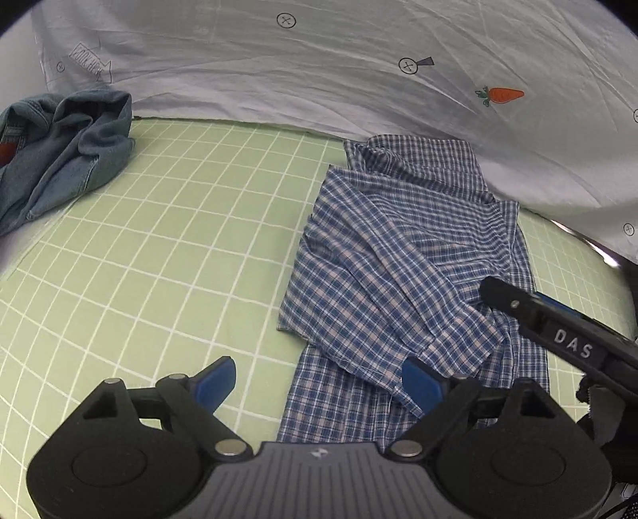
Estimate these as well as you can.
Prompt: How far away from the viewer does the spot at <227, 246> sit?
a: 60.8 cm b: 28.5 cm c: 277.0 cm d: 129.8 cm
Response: b

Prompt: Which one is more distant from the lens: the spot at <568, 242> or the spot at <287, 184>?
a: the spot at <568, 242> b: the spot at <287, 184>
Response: a

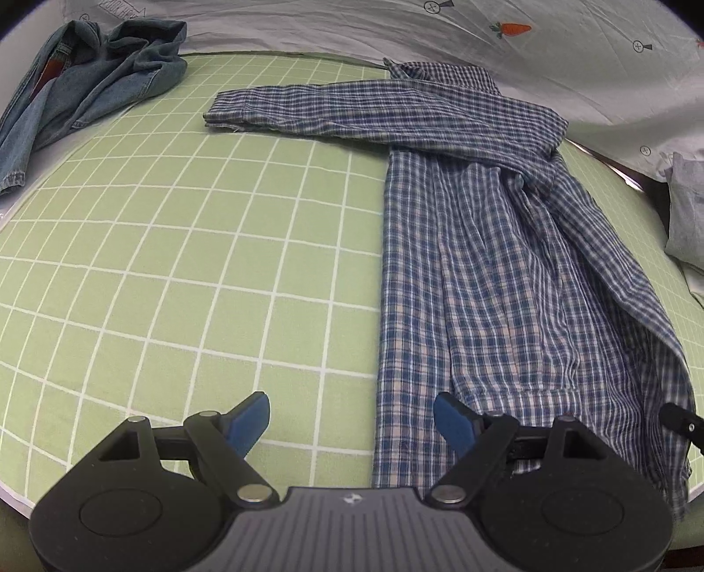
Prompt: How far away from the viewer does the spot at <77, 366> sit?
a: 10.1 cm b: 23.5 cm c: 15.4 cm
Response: c

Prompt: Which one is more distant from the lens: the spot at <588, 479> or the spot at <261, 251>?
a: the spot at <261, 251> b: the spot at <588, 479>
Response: a

